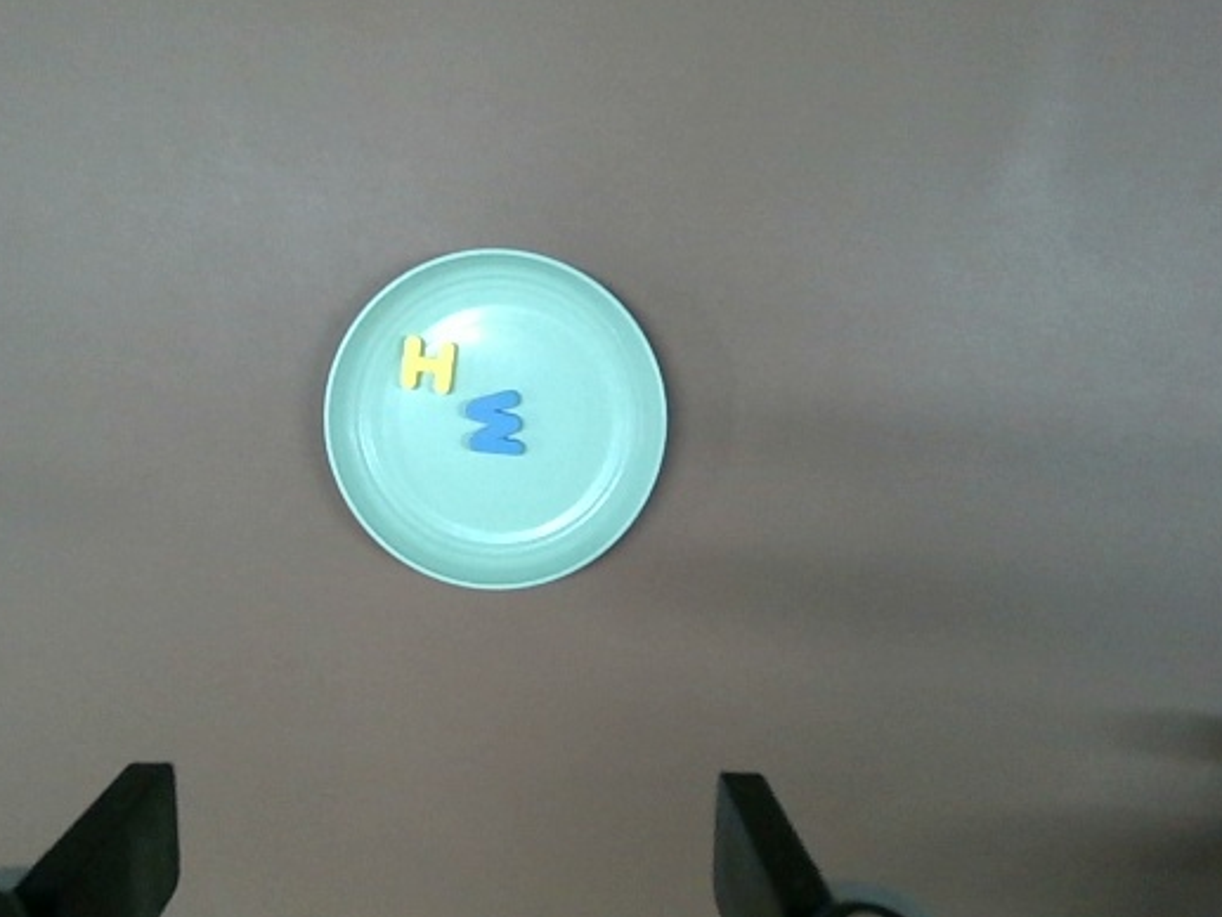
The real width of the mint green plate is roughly twenty centimetres.
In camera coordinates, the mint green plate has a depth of fifty-six centimetres.
